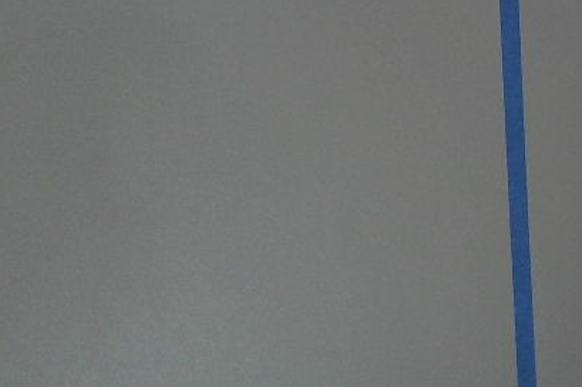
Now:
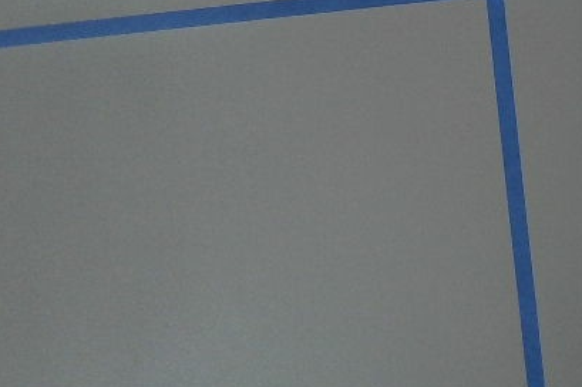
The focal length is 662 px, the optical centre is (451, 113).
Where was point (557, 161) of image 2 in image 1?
[564, 147]
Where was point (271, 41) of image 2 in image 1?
[259, 1]
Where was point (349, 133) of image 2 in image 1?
[340, 105]
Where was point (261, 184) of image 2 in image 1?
[242, 155]
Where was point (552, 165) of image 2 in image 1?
[559, 152]
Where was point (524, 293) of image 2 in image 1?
[521, 287]
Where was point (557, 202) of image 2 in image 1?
[562, 192]
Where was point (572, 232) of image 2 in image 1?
[577, 225]
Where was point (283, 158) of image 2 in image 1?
[268, 129]
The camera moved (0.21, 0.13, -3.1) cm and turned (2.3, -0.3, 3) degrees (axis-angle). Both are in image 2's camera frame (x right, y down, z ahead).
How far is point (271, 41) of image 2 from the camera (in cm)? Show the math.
Same point in image 1: (259, 1)
Lens distortion: small
Without the rotation = (259, 1) rotated by (-2.3, 0.3, -3) degrees = (259, 38)
Shift in x = 259 - 271 = -12 px
Pixels from centre = 259 - 451 = -192 px
Depth = (focal length * move right - pixels from centre * move ahead) / shift = (662 * 0.21 - (-192) * (-3.1)) / (-12) = (139.02 - 595.2) / (-12) = -456.18 / (-12) = 38.0 cm
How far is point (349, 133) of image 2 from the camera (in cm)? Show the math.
Same point in image 1: (340, 105)
Lens distortion: small
Without the rotation = (340, 105) rotated by (-2.3, 0.3, -3) degrees = (344, 137)
Shift in x = 344 - 349 = -5 px, too small to triangulate
Depth: about 38.0 cm
